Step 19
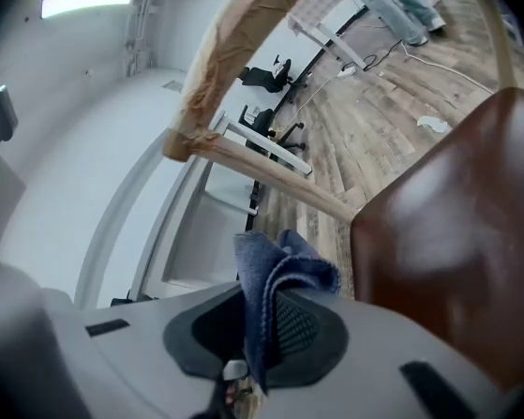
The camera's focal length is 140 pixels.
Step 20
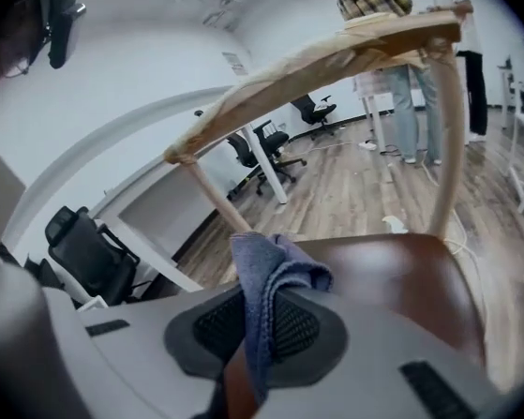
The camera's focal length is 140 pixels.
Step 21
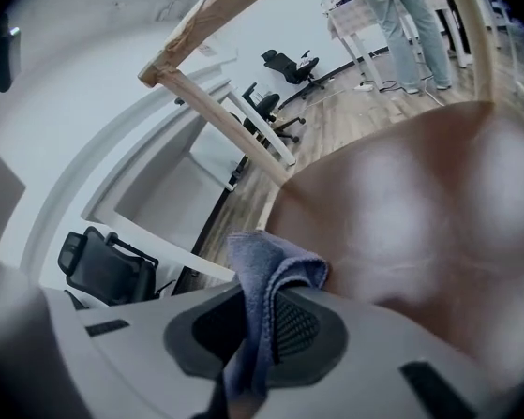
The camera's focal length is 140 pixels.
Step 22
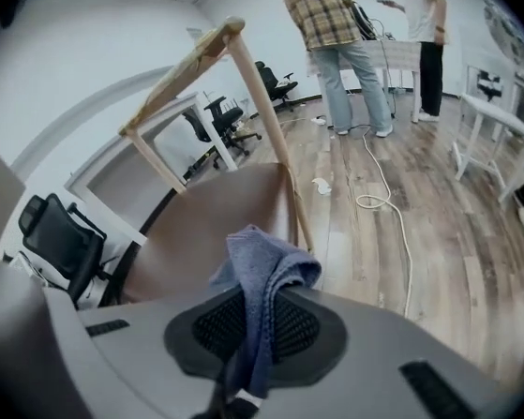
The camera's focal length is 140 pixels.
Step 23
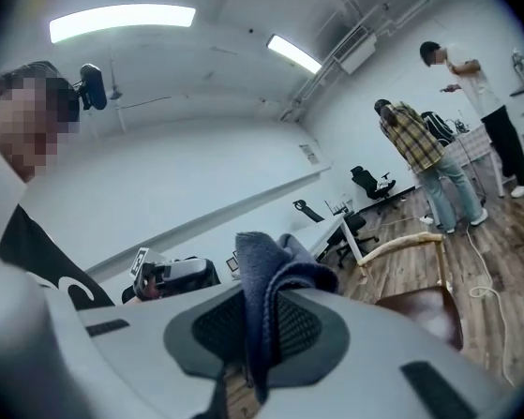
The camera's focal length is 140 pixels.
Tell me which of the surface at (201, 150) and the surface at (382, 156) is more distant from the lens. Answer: the surface at (382, 156)
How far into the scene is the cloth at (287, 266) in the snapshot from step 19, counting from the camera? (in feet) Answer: 0.3 ft
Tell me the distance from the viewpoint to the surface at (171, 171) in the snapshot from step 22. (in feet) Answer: 5.3 ft
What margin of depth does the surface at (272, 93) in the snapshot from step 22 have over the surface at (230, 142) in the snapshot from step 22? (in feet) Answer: 1.8 ft
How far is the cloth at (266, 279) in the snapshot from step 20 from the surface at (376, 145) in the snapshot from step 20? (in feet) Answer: 5.7 ft
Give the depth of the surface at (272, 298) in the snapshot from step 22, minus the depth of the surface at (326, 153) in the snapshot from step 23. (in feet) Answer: -10.7 ft
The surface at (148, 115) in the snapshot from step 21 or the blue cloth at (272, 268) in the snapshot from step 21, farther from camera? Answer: the surface at (148, 115) in the snapshot from step 21
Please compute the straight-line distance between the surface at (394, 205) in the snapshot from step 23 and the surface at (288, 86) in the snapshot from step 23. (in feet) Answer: 10.2 ft
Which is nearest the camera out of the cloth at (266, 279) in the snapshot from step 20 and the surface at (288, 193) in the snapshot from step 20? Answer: the cloth at (266, 279) in the snapshot from step 20
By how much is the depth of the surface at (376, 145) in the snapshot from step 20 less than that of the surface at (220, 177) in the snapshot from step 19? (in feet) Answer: 1.9 ft
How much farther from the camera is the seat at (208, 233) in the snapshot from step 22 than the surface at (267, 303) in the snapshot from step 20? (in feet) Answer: 0.4 ft
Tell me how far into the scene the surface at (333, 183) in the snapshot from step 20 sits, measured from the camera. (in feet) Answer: 3.5 ft
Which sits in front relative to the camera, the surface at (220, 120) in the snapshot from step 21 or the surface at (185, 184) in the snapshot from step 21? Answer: the surface at (220, 120) in the snapshot from step 21
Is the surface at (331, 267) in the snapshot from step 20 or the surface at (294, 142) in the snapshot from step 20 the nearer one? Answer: the surface at (331, 267) in the snapshot from step 20
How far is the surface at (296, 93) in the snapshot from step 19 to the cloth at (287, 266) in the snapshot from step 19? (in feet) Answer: 9.4 ft
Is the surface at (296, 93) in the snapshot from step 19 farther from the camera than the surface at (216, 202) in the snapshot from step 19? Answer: yes
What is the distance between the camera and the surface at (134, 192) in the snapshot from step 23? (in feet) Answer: 4.0 ft
